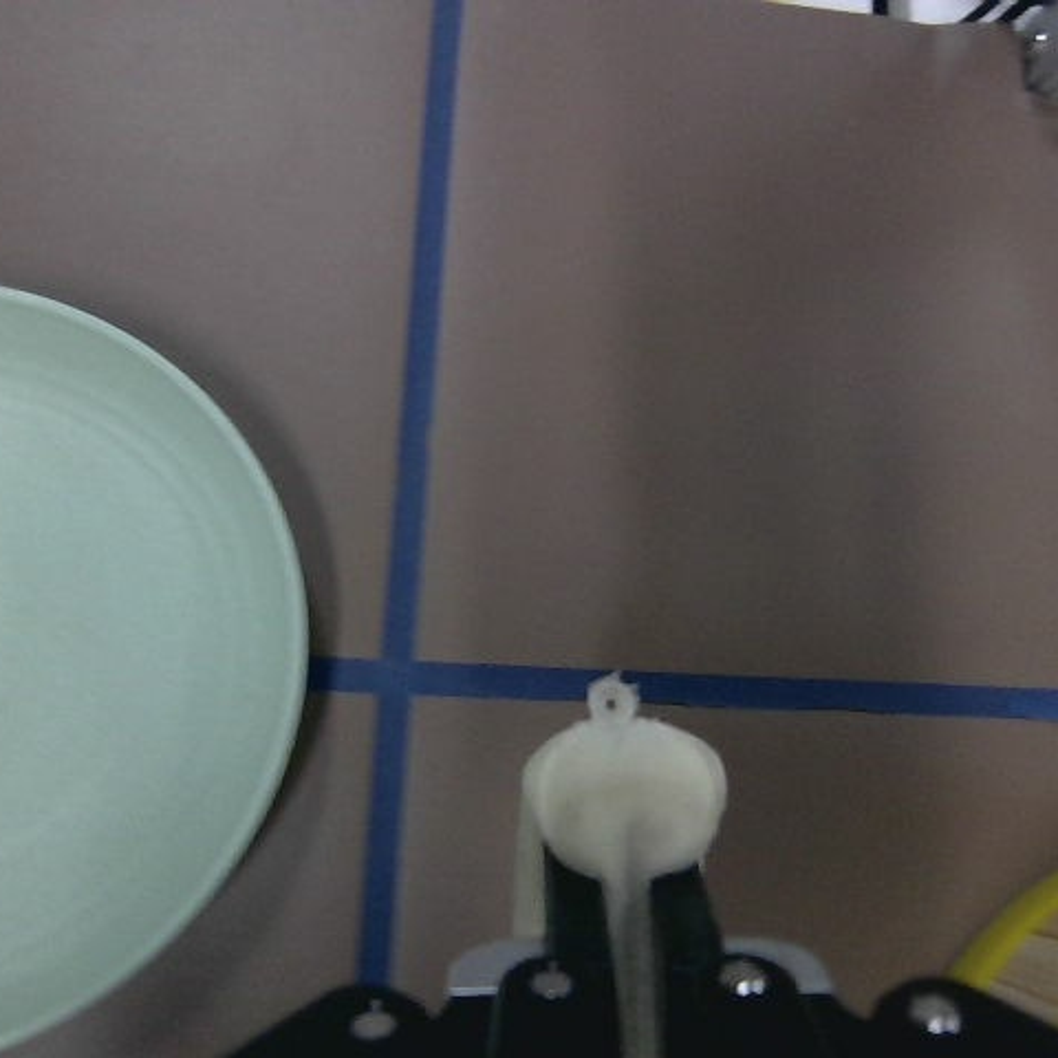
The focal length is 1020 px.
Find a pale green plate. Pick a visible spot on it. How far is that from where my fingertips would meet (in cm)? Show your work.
Where the fingertips would meet: pixel (616, 898), depth ~ 16.0 cm
Pale green plate: pixel (58, 534), depth ~ 28.2 cm
Ahead = object depth - fingertip depth = 28.2 - 16.0 = 12.2 cm
Right of the fingertips ~ -14.5 cm
Down from the fingertips ~ -5.6 cm
Total distance = sqrt(ahead**2 + right**2 + down**2) = sqrt(12.2**2 + (-14.5)**2 + (-5.6)**2) = 19.8 cm
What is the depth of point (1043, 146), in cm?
35.0
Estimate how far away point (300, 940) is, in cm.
27.4
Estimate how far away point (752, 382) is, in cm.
32.1
